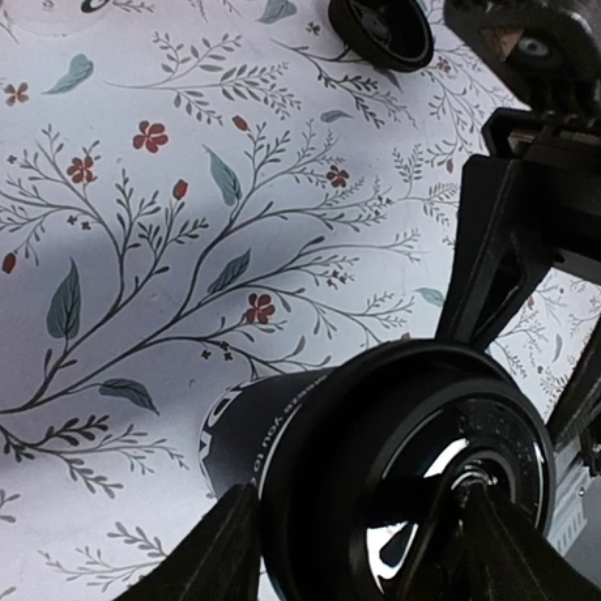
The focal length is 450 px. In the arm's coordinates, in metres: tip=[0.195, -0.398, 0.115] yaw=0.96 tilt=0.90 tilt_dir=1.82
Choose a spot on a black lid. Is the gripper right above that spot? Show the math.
Black lid: at (376, 16)
Going straight down, the gripper lands at: (365, 506)
Gap right in the image ≈ 0.093 m
Gap up in the image ≈ 0.269 m
Image right, in the arm's axes = (cos(yaw), sin(yaw)) = (cos(0.96), sin(0.96)) = (0.574, 0.819)
Image up, in the arm's axes = (-sin(yaw), cos(yaw)) = (-0.819, 0.574)
Move = gap right × image right + gap up × image up = 0.093 × (0.574, 0.819) + 0.269 × (-0.819, 0.574) = (-0.167, 0.231) m
Target = tip + move = (0.195, -0.398) + (-0.167, 0.231) = (0.028, -0.167) m
Distance to move = √((-0.167)² + 0.231²) = 0.285 m
Lined up (within 0.02 m)? 0.285 ≥ 0.02, so no
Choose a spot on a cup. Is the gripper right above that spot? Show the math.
Cup: at (58, 5)
Going straight down, the gripper lands at: (365, 506)
Gap right in the image ≈ -0.096 m
Gap up in the image ≈ 0.171 m
Image right, in the arm's axes = (cos(yaw), sin(yaw)) = (cos(0.96), sin(0.96)) = (0.574, 0.819)
Image up, in the arm's axes = (-sin(yaw), cos(yaw)) = (-0.819, 0.574)
Move = gap right × image right + gap up × image up = -0.096 × (0.574, 0.819) + 0.171 × (-0.819, 0.574) = (-0.195, 0.020) m
Target = tip + move = (0.195, -0.398) + (-0.195, 0.020) = (0.000, -0.378) m
Distance to move = √((-0.195)² + 0.020²) = 0.196 m
Lined up (within 0.02 m)? 0.196 ≥ 0.02, so no
